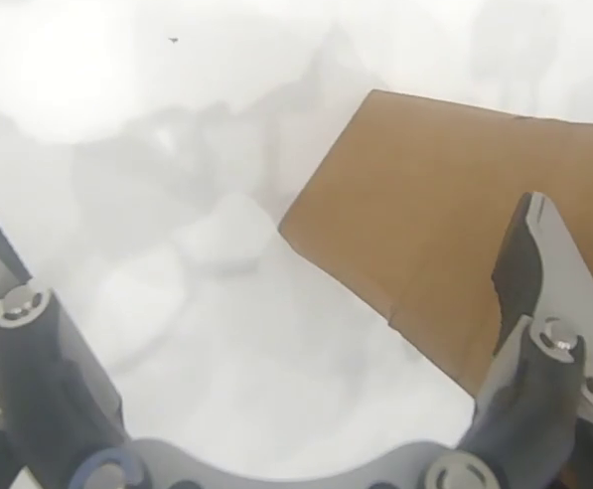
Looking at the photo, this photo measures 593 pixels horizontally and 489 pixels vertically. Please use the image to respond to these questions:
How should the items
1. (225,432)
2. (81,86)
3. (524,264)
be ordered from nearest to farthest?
(524,264), (81,86), (225,432)

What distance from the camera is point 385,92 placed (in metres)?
0.204

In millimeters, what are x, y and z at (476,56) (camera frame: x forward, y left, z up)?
(233, -92, 96)

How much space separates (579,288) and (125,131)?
0.147 m

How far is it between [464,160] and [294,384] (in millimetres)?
157

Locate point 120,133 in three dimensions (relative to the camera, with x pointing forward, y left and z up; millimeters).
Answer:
(168, 64, 40)

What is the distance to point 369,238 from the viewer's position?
177 mm

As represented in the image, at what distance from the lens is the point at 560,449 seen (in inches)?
2.91

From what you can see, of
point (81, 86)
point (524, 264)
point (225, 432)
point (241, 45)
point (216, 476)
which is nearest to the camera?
point (216, 476)

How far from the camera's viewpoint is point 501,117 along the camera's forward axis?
156mm

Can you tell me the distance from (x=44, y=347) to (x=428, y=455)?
0.204 ft

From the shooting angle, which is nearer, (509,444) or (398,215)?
(509,444)

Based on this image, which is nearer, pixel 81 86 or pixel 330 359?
pixel 81 86

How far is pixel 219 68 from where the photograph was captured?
0.174 m

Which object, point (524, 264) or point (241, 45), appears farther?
point (241, 45)

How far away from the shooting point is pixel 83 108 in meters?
0.158

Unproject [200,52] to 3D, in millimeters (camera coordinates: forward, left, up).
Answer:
(168, 36, 71)

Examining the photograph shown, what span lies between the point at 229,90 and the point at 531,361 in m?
0.141

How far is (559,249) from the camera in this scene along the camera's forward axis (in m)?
0.106

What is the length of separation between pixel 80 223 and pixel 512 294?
145mm

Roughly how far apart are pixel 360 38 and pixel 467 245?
0.106 metres

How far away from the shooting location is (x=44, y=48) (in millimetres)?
144

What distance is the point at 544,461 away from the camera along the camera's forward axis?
0.071m
